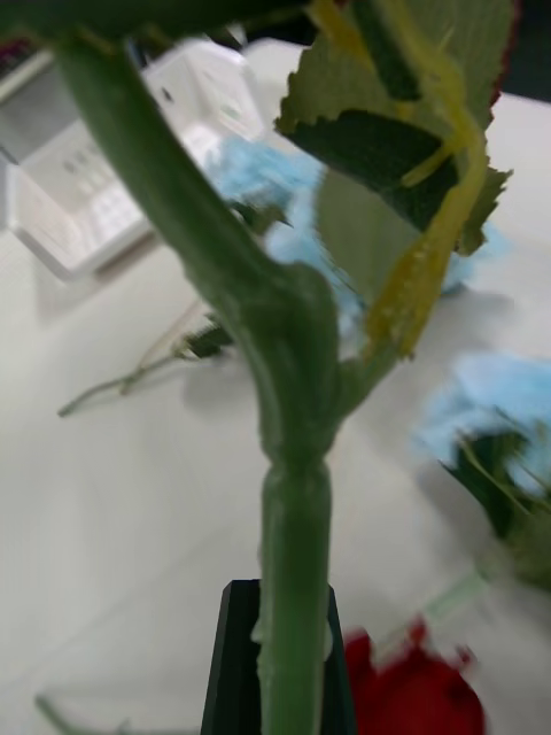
The z-distance from the camera to point (x=526, y=533) is 22.0 centimeters.
The camera sees point (x=218, y=109) at a depth of 71.8 centimeters.
The 3D distance between point (x=356, y=565) and point (x=223, y=542) comes to 10.1 centimeters.
The distance from point (x=200, y=56) to point (x=79, y=400) is 53.6 centimeters.
